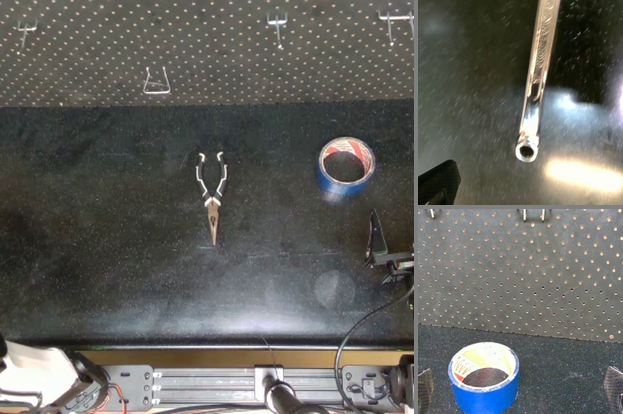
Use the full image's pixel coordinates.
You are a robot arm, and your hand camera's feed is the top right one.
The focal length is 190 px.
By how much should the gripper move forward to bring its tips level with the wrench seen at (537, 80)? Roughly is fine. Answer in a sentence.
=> Counting only the direction the gripper points, the wrench seen at (537, 80) is ahead of the jaw tips by 46 millimeters.
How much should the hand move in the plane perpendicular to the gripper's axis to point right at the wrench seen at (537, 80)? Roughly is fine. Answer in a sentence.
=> To point right at the wrench seen at (537, 80), I need to shift 6 millimeters left and 34 millimeters up.
